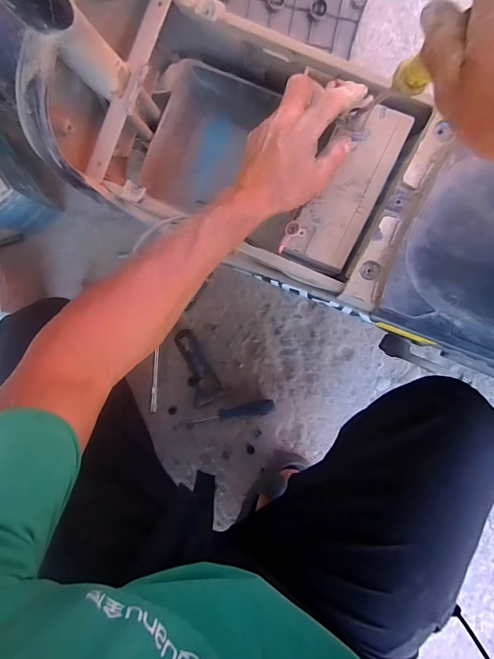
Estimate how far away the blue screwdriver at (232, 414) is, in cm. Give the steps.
Edges: (180, 422), (274, 409)
True span across the view ≈ 17.8 cm
Span in the image = sqrt((274 - 180)^2 + (422 - 409)^2) = 95 px
Focal length ≈ 380 px
Depth = focal length * true span / span in the image = 380 * 17.8 / 95 = 71.2 cm
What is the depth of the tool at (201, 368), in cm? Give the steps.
Edges: (186, 329), (209, 403)
True span across the view ≈ 14.6 cm
Span in the image = sqrt((209 - 186)^2 + (403 - 329)^2) = 77 px
Depth = focal length * true span / span in the image = 380 * 14.6 / 77 = 72.1 cm
